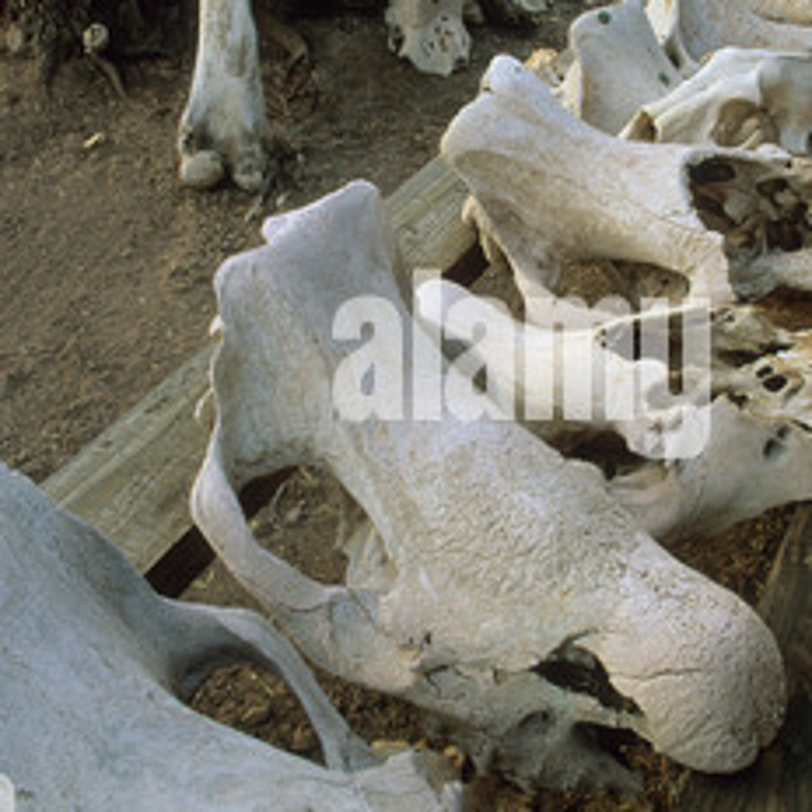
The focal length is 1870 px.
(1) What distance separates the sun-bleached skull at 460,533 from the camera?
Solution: 1.516 m
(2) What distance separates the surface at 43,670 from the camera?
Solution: 1.378 m
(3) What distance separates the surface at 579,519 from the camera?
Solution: 1.500 m
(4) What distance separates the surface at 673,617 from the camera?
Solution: 1.437 m
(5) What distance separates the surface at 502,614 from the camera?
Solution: 1.492 m
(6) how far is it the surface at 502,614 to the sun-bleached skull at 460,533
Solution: 0.075 m
